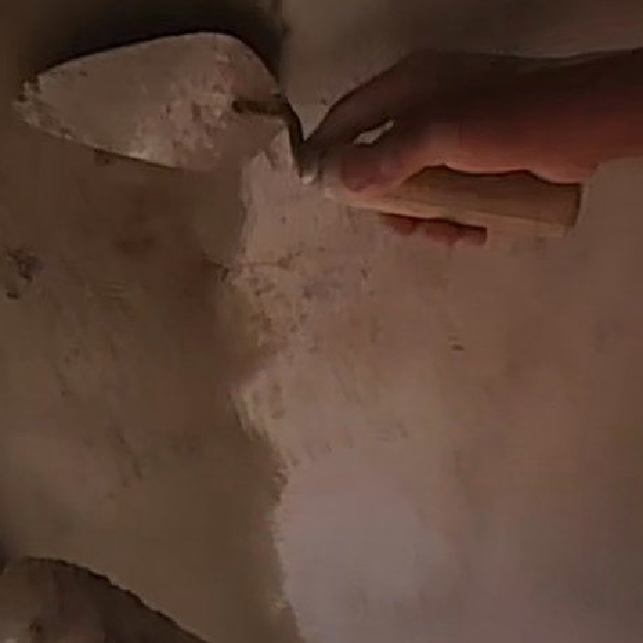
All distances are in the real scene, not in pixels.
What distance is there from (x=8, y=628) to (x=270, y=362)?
289mm

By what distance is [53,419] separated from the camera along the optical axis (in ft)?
2.473

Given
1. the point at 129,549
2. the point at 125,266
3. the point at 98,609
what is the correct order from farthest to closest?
the point at 129,549, the point at 125,266, the point at 98,609

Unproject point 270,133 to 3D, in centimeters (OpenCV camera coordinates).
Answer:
(-2.7, -9.9, 53.8)

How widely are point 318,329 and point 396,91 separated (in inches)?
9.47

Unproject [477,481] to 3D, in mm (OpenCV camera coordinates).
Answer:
(132, 136, 875)

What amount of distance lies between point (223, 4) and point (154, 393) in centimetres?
32.5

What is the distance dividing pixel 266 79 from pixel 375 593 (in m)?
0.640

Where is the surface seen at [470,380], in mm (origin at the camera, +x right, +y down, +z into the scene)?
(109, 44, 760)

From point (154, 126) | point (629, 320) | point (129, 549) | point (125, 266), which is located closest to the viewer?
point (154, 126)

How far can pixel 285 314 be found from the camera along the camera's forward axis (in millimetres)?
687

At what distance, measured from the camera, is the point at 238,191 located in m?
0.599

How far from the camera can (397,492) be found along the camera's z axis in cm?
87.5

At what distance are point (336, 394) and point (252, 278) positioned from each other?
0.140 m

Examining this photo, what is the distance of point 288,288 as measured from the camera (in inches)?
26.27

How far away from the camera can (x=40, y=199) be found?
59.7cm

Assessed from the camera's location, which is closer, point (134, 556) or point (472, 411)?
point (472, 411)

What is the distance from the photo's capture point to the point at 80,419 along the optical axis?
761mm

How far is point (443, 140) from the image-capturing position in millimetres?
474

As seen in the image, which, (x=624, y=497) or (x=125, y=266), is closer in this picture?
(x=125, y=266)

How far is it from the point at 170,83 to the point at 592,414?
0.460 m

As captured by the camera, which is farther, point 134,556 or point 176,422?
point 134,556

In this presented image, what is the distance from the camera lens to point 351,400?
0.762 meters
